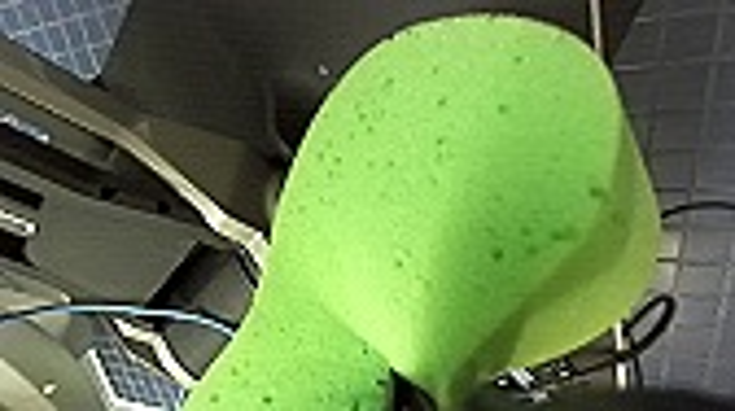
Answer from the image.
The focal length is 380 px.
Between point [124, 268] and point [675, 264], the one closer to the camera is point [124, 268].
The camera is separated from point [715, 282] by 20.4 inches.
Point [719, 251] has a depth from the camera of 19.8 inches.
Point [378, 24] has a depth from the camera of 10.2 inches.
